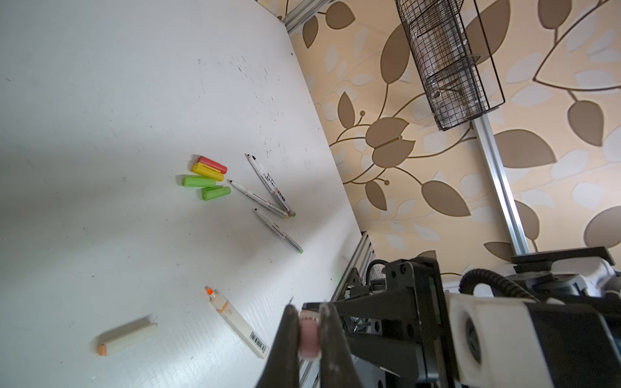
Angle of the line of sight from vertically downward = 61°
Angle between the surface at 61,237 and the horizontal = 0°
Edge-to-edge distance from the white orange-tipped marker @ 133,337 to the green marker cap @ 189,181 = 14cm
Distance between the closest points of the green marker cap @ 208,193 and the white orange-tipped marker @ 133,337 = 13cm
